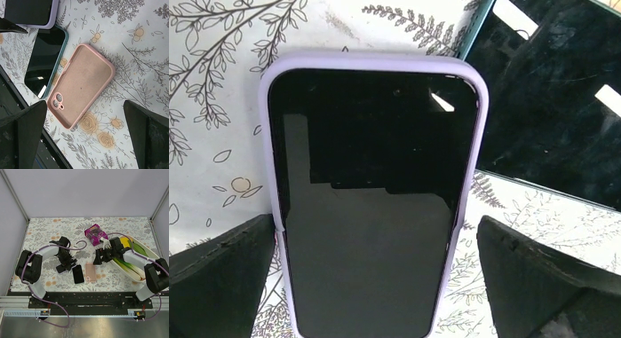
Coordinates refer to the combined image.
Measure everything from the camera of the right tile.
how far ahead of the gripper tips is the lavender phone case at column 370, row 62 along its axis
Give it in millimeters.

14 millimeters

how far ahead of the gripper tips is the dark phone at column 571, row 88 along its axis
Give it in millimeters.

28 millimeters

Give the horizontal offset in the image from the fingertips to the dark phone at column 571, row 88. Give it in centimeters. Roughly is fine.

right: 7 centimeters

